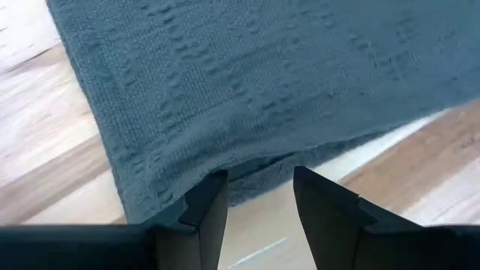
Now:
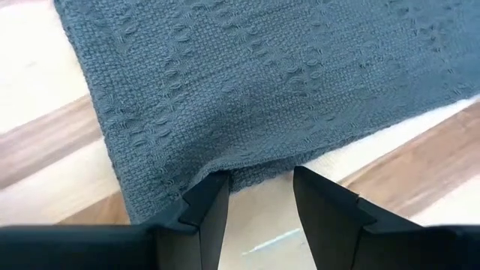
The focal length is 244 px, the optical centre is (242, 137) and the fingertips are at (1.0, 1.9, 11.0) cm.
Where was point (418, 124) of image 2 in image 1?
[379, 145]
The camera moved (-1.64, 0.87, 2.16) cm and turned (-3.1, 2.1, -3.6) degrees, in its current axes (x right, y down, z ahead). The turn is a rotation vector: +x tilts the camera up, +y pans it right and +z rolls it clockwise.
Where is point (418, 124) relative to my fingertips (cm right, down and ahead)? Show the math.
In image 1: (379, 145)
Lens distortion: small
Corrected for the turn = (379, 145) rotated by (3.1, -2.1, 3.6) degrees = (367, 140)
Shift in x = 367 - 418 = -51 px
Pixels from centre = 367 - 242 = 125 px
Depth = (focal length * move right - pixels from centre * move ahead) / shift = (244 * (-1.64) - 125 * 2.16) / (-51) = (-400.16 - 270) / (-51) = -670.16 / (-51) = 13.1 cm
Right of the camera ~ 9.6 cm
Down from the camera ~ -0.7 cm
Offset = (right, down, depth) - fingertips = (9.6, -0.7, 13.1) - (1.0, 1.9, 11.0) = (8.6, -2.6, 2.1) cm
Would the fingertips close on that exact spot? no
